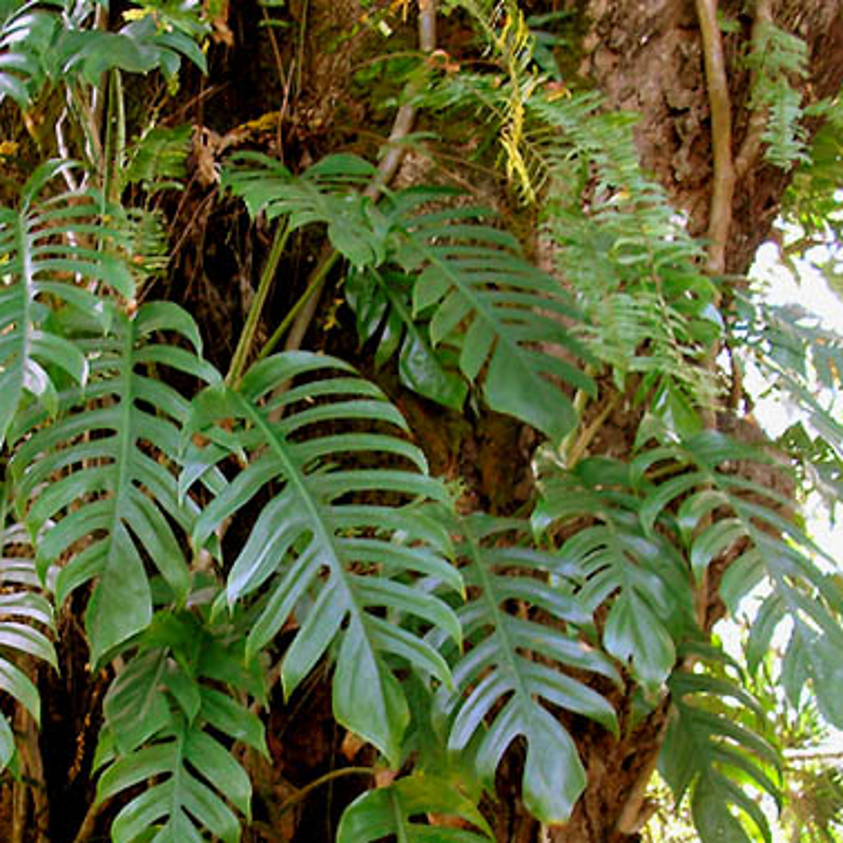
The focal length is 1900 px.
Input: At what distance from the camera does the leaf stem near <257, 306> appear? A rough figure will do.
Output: Close to 2.4 m.
